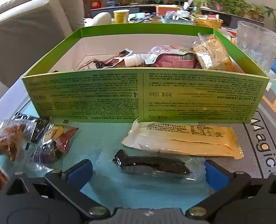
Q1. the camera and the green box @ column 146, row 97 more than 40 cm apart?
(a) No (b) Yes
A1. (a)

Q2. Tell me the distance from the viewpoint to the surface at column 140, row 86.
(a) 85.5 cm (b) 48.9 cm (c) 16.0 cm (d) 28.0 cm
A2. (c)

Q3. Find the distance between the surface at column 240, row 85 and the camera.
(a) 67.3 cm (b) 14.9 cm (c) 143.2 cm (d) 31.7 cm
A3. (b)

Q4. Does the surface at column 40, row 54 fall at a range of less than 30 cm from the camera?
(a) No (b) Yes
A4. (a)

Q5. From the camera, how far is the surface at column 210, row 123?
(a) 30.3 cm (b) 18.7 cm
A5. (b)

